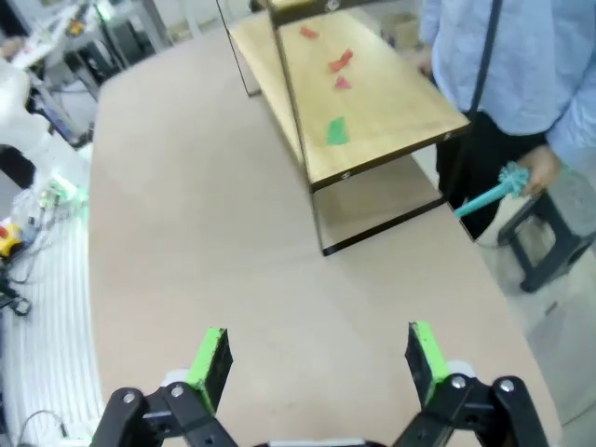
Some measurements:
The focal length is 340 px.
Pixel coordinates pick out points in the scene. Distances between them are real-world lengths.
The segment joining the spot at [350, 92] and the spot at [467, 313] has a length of 29.8 centimeters.
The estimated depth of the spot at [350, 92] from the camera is 36.9 centimeters.
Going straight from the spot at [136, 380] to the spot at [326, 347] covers 29.5 centimeters.
